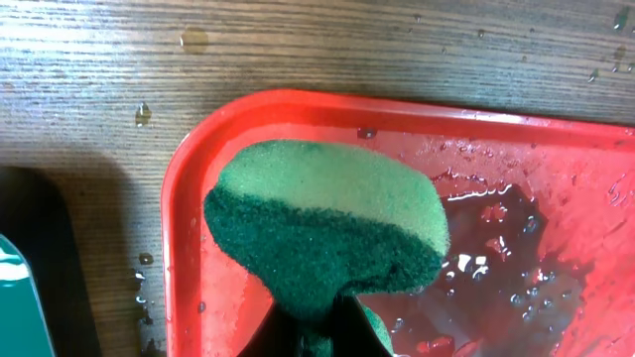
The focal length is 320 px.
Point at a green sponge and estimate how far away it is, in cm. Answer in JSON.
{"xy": [327, 223], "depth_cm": 6.8}
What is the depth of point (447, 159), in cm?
16.2
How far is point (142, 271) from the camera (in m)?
0.147
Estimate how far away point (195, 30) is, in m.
0.118
